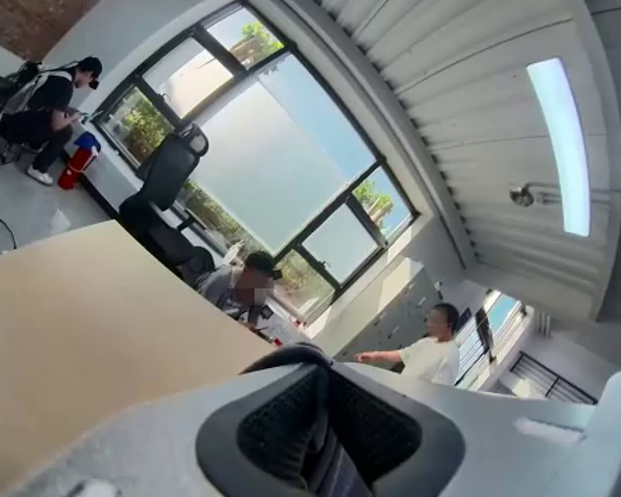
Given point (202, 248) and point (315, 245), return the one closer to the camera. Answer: point (202, 248)
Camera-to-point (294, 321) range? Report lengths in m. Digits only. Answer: 2.14
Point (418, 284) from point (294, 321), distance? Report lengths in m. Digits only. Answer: 1.37
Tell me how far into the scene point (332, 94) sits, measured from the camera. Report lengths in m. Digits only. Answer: 2.09
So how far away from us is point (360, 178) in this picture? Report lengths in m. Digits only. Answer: 2.36
